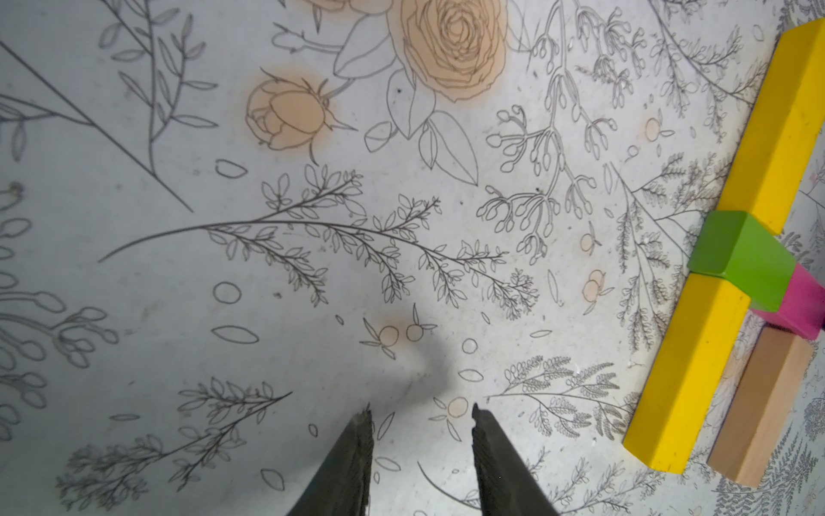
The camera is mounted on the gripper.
[INFO] length estimate for the yellow block at pixel 711,308: 0.089 m
[INFO] the yellow block at pixel 711,308/the tan wood block at pixel 746,471 farther from lens: the tan wood block
[INFO] direct distance the tan wood block at pixel 746,471–the green block at pixel 737,253: 0.137 m
